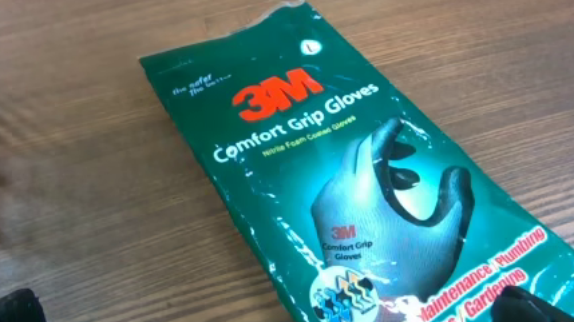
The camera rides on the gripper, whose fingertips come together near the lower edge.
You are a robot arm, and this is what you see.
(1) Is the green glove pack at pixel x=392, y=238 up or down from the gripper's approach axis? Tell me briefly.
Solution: The gripper should go down.
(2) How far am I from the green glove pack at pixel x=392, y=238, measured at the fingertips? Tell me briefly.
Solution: roughly 0.136 meters
